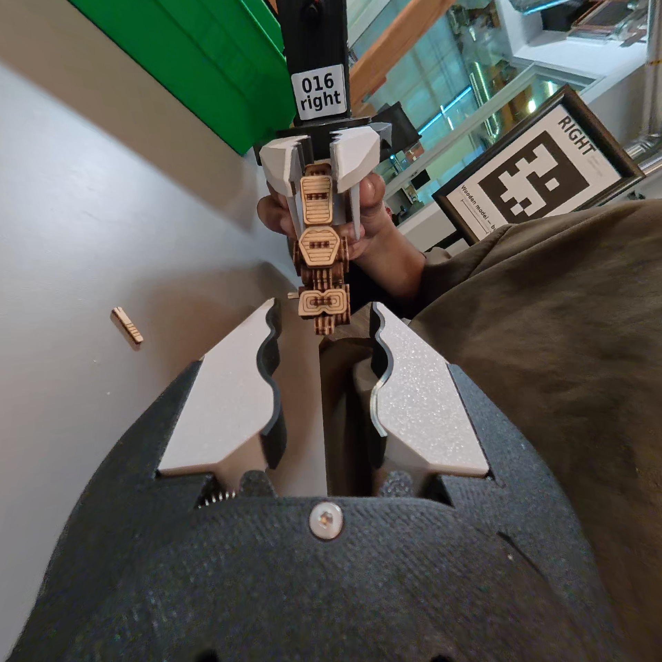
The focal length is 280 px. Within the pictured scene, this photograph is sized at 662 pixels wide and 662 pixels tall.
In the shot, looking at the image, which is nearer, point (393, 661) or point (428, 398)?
point (393, 661)

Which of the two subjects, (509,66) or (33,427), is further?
(509,66)

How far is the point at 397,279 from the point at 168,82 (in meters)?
0.320

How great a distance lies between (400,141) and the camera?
192.6 cm

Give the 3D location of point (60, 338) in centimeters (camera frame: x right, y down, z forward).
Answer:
(-10.9, 0.3, 11.2)

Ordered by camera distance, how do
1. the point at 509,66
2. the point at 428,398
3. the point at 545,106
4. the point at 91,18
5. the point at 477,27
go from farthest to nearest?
the point at 477,27 > the point at 509,66 > the point at 545,106 > the point at 91,18 > the point at 428,398

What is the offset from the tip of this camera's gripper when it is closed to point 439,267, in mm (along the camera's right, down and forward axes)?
(146, -71, 221)

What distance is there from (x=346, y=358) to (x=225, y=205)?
0.194 metres

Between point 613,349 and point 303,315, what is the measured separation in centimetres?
22.8

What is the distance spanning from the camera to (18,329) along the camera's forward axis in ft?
0.340

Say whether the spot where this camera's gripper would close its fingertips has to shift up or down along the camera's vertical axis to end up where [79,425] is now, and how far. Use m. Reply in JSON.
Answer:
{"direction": "down", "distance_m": 0.050}

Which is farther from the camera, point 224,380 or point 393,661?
point 224,380

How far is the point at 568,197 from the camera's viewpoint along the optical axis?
591 millimetres

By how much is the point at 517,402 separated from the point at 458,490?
0.639ft

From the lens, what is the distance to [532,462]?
2.52 inches

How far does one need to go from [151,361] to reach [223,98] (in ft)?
0.941

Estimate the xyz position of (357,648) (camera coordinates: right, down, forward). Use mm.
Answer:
(4, 43, 37)

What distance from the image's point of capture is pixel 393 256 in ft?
1.170

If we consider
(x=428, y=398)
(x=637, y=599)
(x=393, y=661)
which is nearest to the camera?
(x=393, y=661)

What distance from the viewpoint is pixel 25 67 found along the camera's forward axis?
0.524 ft

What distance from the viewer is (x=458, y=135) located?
3186 mm

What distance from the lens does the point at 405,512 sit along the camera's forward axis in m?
0.051

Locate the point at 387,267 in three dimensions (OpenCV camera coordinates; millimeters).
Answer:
(73, -83, 362)

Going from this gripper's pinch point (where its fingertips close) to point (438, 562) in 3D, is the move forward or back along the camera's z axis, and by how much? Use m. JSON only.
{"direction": "back", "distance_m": 0.107}

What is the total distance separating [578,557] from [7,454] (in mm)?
151

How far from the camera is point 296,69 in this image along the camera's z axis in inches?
7.98

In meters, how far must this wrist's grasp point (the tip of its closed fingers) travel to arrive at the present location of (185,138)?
0.232
